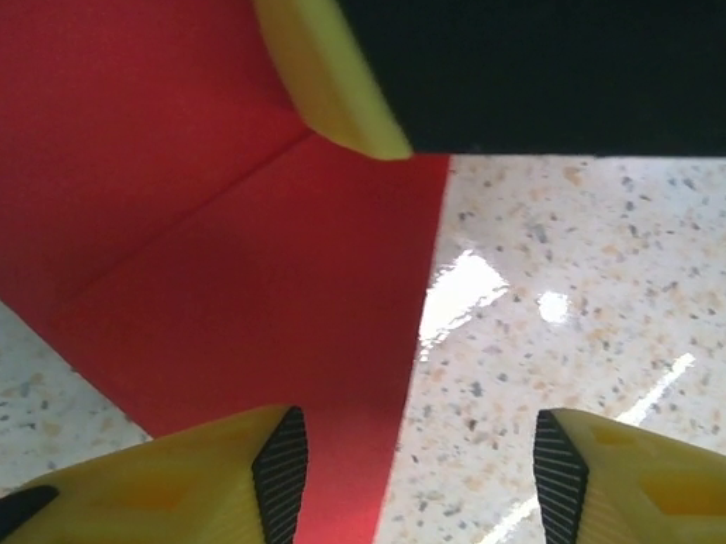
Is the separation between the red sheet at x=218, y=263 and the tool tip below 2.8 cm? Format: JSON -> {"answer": false}
